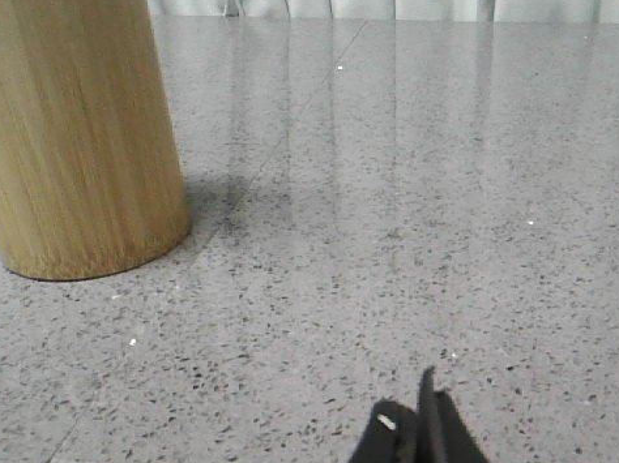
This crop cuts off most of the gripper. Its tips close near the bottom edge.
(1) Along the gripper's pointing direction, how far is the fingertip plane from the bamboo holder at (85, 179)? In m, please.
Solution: Roughly 0.146 m.
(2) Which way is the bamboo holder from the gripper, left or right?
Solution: From what I can see, left.
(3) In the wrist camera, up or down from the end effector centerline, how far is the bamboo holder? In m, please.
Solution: Just 0.017 m up.
